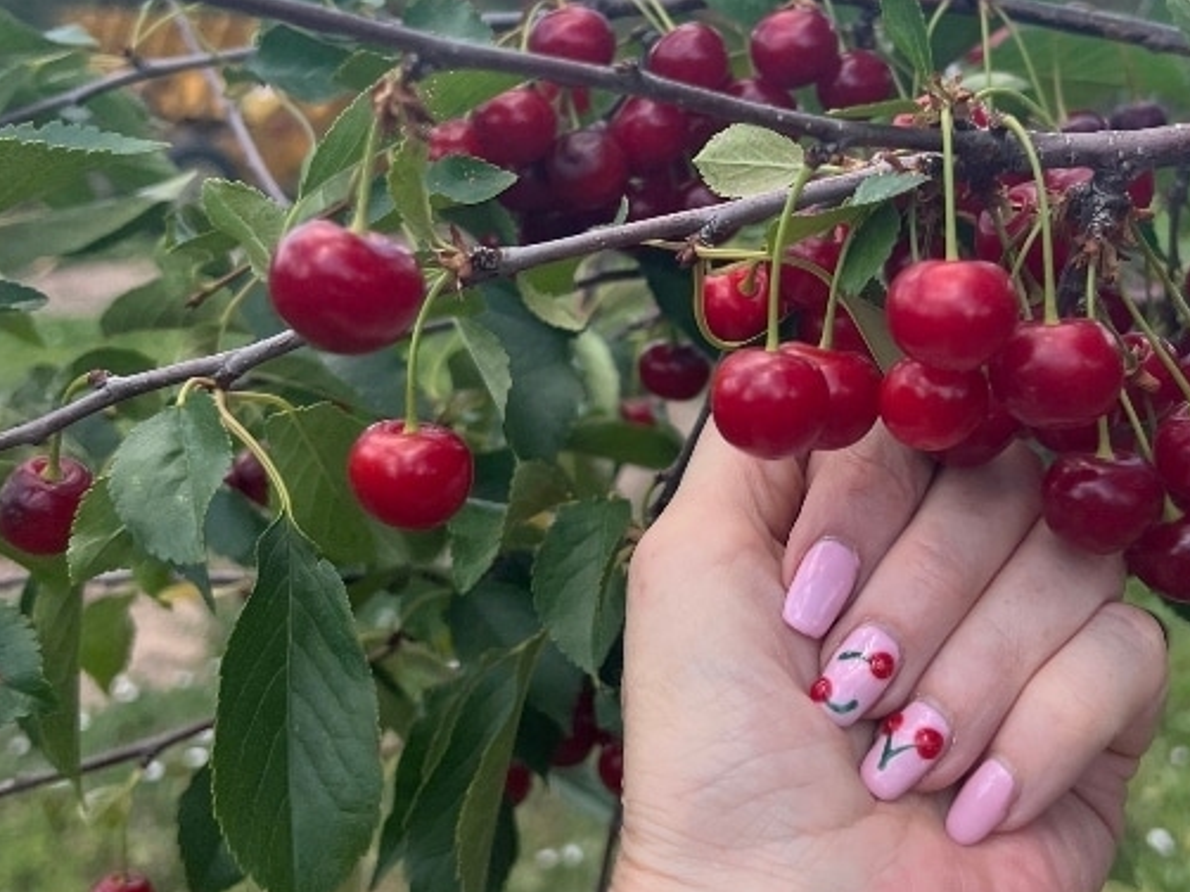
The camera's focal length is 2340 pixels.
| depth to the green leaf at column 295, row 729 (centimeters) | 34 |
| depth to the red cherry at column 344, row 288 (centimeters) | 31 |
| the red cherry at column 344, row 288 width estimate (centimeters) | 2 |
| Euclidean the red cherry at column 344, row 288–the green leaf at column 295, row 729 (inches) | 3 |
